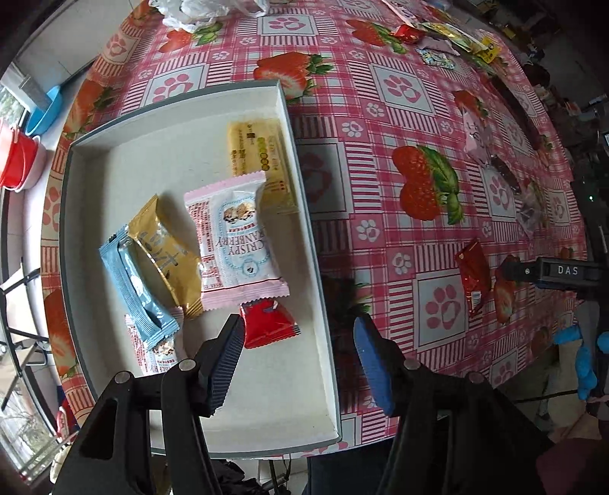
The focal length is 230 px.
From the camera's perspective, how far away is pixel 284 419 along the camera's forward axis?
156mm

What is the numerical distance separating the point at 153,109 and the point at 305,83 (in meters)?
0.137

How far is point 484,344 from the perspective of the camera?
18.3 centimetres

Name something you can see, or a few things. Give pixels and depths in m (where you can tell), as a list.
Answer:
- pink strawberry-print cloth [400, 190]: 0.177 m
- white plastic bag [198, 12]
- grey shallow box [182, 99]: 0.132 m
- pink cranberry packet [236, 237]: 0.127 m

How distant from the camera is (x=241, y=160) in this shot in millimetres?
147

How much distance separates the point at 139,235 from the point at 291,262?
4.35 inches

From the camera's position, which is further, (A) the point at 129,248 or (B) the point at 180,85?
(B) the point at 180,85

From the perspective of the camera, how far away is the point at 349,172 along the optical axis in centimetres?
17.2

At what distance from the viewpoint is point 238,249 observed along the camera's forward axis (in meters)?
0.127

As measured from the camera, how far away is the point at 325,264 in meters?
0.168

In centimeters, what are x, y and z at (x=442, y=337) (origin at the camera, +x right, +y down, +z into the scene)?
(13.2, 7.2, 17.7)

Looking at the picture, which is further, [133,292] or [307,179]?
[307,179]

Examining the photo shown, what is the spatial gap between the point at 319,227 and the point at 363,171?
2.35 inches

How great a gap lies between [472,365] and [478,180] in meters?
0.200

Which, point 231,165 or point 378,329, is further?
point 378,329

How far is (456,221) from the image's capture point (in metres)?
0.183

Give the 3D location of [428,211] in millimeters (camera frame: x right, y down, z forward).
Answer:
(114, -42, 180)

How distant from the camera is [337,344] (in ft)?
0.541
